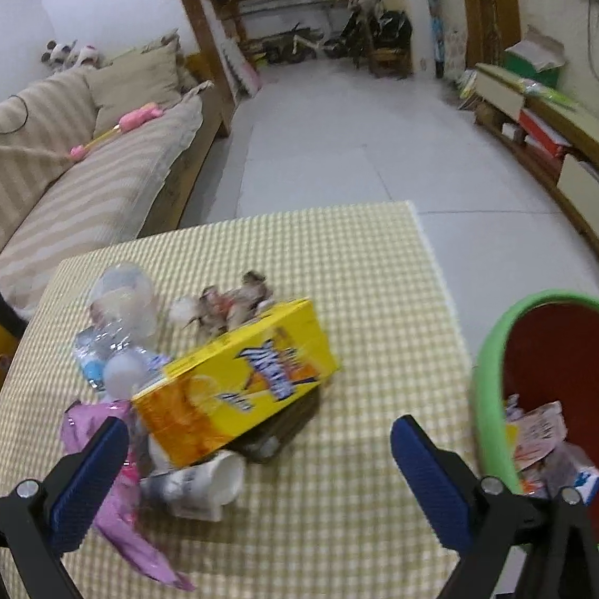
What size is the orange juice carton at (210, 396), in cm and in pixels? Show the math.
Real span: about 12.4 cm
Endpoints: (149, 430), (324, 334)
Span in pixels = sqrt((324 - 149)^2 + (430 - 334)^2) = 200 px
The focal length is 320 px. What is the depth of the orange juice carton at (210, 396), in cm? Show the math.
Distance = focal length * real span / span in pixels = 320 * 12.4 / 200 = 19.8 cm
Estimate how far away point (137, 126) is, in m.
1.105
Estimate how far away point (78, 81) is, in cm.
105.6
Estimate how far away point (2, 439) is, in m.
0.278
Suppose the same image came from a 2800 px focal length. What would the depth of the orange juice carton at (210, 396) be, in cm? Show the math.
Distance = focal length * real span / span in pixels = 2800 * 12.4 / 200 = 173.6 cm
